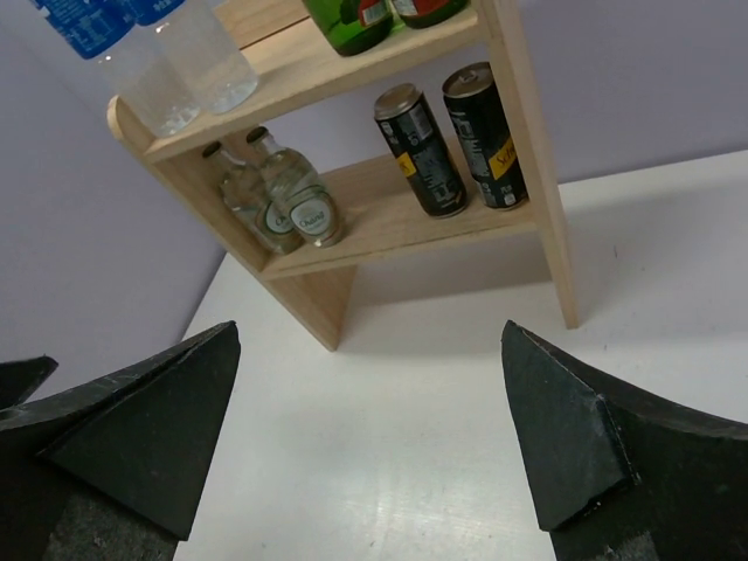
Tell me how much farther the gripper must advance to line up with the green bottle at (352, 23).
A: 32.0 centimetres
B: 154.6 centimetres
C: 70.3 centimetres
A: 32.0 centimetres
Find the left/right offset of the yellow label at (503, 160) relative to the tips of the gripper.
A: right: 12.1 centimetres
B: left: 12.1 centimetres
A: right: 12.1 centimetres
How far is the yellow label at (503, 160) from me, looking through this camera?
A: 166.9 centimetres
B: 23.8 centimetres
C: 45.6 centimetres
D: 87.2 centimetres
C: 45.6 centimetres
